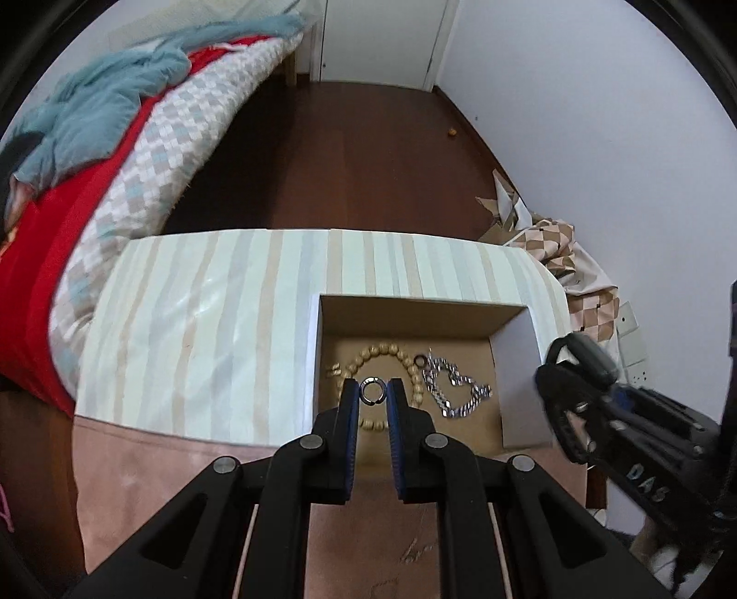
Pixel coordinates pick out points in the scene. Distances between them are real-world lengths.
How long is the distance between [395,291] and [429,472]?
0.225m

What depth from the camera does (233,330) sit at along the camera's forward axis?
0.779 ft

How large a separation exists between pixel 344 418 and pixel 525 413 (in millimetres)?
191

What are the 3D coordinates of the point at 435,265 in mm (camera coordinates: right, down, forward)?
(72, -52, 304)

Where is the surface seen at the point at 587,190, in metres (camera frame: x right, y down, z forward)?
(0.699, -0.392, 0.644)

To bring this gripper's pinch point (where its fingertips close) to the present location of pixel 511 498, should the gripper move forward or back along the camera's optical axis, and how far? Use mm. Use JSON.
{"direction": "back", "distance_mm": 78}

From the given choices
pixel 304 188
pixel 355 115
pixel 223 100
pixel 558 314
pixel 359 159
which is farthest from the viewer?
pixel 355 115

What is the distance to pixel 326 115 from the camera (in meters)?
1.236

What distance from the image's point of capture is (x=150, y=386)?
0.649ft

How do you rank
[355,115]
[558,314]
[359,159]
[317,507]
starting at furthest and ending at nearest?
[355,115]
[359,159]
[558,314]
[317,507]

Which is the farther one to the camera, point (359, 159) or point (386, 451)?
point (359, 159)

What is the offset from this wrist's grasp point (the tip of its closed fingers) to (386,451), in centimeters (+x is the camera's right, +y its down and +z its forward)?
(1.4, 7.8, 8.1)

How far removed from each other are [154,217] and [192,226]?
22.81 inches

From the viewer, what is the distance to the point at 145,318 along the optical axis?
22.4cm

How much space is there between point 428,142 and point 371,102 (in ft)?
1.809

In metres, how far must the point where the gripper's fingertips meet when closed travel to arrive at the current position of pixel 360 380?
0.107

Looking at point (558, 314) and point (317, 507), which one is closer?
point (317, 507)

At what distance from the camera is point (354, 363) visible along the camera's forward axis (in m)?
0.237

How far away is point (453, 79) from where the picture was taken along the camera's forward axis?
1358 millimetres

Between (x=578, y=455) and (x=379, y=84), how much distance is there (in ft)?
7.596

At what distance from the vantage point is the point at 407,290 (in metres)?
0.284

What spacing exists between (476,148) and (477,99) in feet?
1.072

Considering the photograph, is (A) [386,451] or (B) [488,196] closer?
(A) [386,451]

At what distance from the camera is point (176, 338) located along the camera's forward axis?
22.3cm

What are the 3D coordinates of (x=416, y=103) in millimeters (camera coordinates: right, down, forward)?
(305, -1398, 1492)

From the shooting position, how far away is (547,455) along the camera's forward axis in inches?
8.76

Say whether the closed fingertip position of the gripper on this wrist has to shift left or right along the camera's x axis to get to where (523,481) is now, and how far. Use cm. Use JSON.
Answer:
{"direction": "right", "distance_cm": 3.8}
